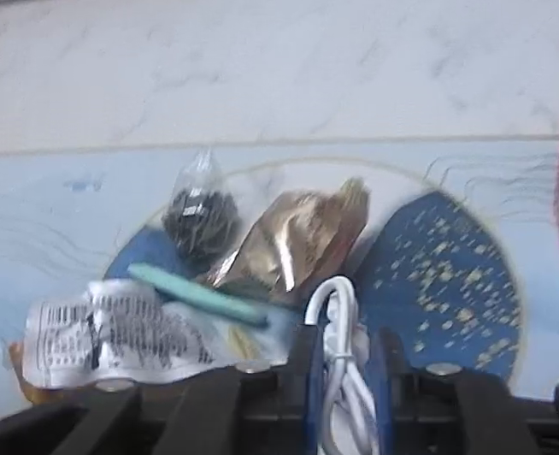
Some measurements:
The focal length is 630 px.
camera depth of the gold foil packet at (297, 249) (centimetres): 32.0
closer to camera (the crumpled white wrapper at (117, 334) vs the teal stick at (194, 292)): crumpled white wrapper
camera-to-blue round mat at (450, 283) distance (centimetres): 34.5
